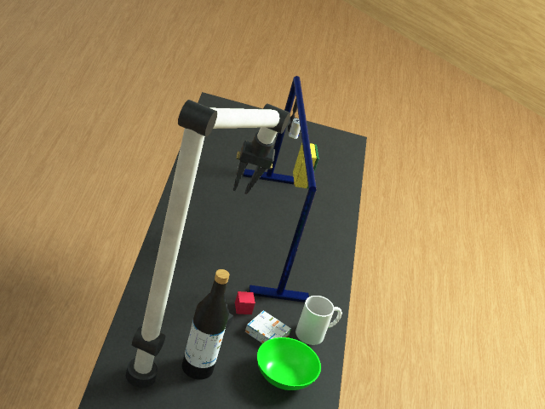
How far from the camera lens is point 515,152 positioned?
17.631ft

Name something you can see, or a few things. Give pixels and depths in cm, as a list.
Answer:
- box (266, 328): 248.0 cm
- cube (244, 302): 251.8 cm

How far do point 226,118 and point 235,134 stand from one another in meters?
1.237

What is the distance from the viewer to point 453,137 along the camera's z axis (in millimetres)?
5350

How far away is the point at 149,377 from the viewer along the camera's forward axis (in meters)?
2.257

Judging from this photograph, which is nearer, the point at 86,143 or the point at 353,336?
the point at 353,336

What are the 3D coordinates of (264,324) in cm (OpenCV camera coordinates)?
(-2.0, 29.9, 249.0)

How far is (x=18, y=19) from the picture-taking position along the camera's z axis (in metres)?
5.278

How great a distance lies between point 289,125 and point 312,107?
7.981 feet

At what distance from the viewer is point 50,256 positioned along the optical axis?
3893mm

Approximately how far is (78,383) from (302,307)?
115.1 cm

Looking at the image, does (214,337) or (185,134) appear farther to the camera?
(214,337)

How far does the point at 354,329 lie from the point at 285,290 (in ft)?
4.561

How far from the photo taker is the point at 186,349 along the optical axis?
2.310m

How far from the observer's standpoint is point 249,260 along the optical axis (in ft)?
8.909

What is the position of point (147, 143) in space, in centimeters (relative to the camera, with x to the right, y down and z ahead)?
(-58.2, -28.4, 464.8)

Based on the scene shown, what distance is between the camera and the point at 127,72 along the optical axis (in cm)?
511.0

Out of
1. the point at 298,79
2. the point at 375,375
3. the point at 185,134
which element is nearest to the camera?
the point at 185,134
